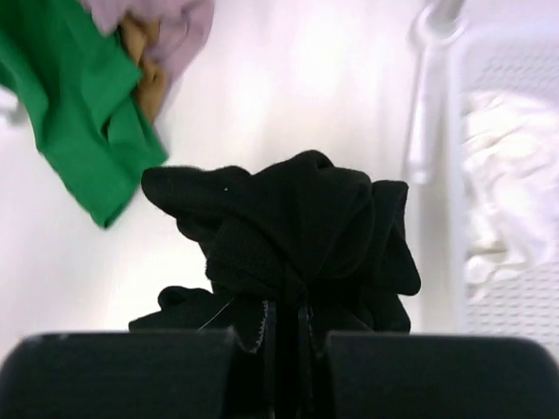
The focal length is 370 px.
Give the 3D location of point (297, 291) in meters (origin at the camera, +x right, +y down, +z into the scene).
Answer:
(0.005, 0.024, 0.109)

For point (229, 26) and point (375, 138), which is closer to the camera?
point (375, 138)

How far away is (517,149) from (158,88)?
398 mm

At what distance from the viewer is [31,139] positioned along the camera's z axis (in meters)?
0.475

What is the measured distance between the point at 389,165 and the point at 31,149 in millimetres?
438

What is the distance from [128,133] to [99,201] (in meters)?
0.087

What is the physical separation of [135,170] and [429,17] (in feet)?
1.249

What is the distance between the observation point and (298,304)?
107 mm

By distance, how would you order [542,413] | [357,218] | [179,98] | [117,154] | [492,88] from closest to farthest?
[542,413], [357,218], [492,88], [117,154], [179,98]

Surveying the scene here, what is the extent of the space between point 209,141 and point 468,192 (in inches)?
11.66

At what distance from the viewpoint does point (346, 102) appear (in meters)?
0.444

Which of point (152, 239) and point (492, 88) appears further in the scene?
point (152, 239)

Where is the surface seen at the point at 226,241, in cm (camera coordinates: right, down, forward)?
(-1.6, 1.0, 11.4)

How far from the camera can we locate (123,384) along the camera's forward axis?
32 millimetres

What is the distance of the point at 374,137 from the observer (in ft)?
1.425

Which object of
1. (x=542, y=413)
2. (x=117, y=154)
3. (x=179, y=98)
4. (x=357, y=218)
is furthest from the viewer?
(x=179, y=98)

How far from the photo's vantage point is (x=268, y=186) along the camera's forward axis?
0.122 m

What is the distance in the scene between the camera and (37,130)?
1.440 ft

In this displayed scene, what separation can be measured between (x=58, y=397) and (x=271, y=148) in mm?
423

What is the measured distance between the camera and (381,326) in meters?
0.137

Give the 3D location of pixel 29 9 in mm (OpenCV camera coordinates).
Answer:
(-255, -204, 392)

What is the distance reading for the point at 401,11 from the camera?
0.455 meters

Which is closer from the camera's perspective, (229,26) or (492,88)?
(492,88)
